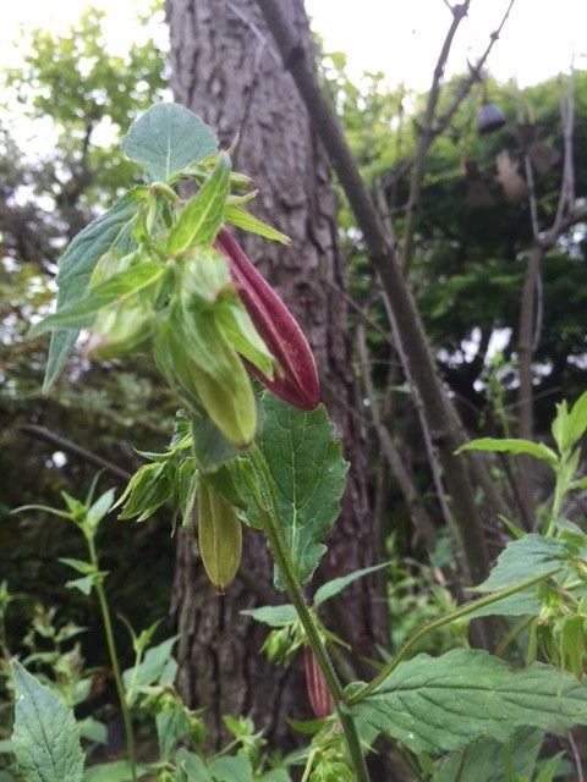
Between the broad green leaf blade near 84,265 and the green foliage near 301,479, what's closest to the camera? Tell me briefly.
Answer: The broad green leaf blade is the nearer one.
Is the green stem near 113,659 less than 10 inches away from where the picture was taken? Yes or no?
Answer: no
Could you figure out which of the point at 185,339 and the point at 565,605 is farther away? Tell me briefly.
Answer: Looks like the point at 565,605.
